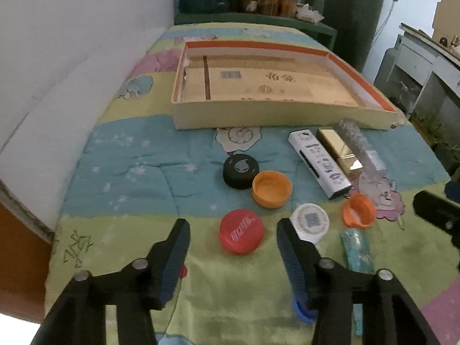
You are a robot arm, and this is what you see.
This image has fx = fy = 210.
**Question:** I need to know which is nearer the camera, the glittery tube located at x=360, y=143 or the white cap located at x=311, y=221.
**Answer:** the white cap

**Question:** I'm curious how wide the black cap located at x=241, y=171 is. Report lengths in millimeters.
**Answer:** 27 millimeters

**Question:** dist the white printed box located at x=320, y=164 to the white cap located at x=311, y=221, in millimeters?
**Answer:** 60 millimeters

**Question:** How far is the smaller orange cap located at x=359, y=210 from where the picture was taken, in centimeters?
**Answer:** 15.0 centimeters

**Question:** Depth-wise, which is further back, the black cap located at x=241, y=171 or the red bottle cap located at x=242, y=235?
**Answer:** the black cap

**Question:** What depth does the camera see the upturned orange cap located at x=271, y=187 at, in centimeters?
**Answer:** 16.1 centimeters

